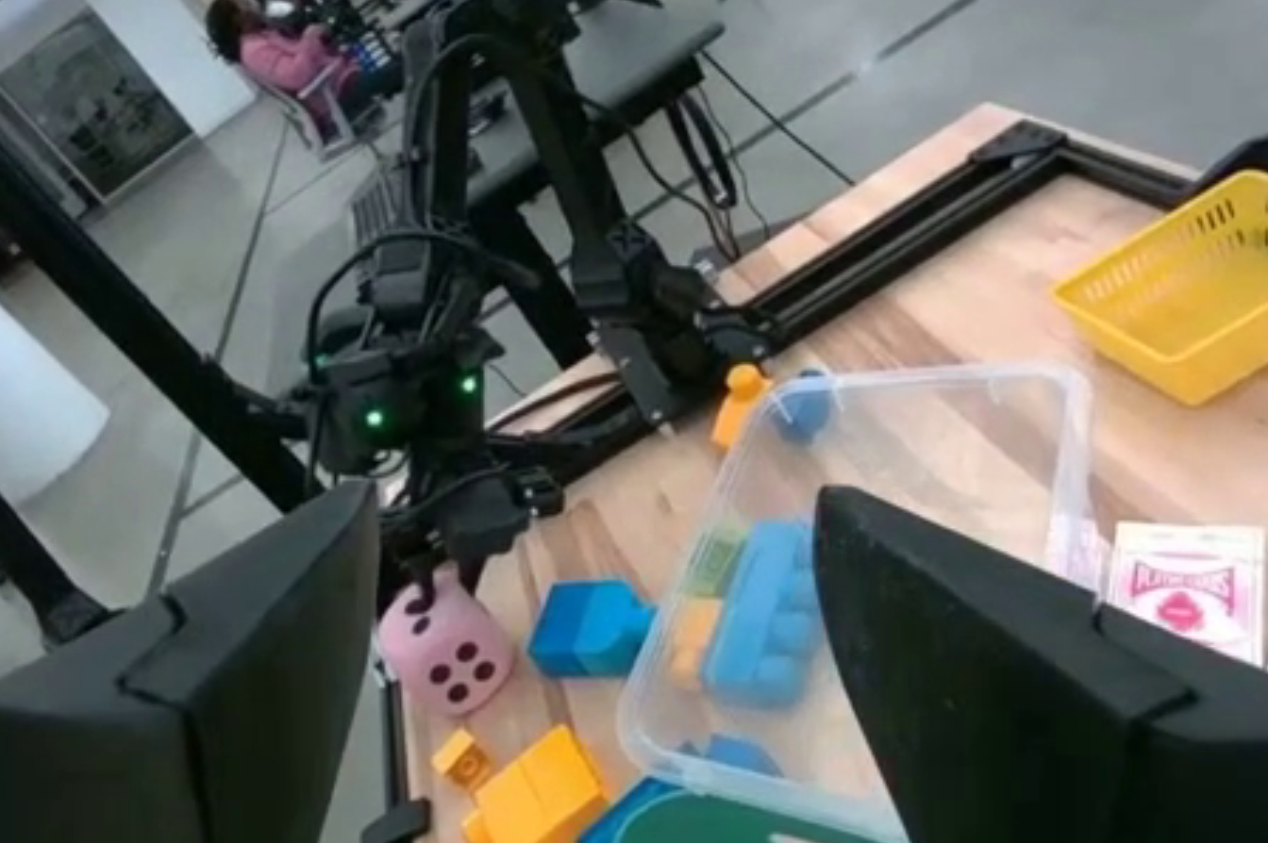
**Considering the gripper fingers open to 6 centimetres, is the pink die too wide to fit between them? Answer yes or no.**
yes

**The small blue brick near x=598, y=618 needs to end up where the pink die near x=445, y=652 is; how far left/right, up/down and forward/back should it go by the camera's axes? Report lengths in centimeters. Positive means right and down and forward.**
[-11.4, +3.3, +2.4]

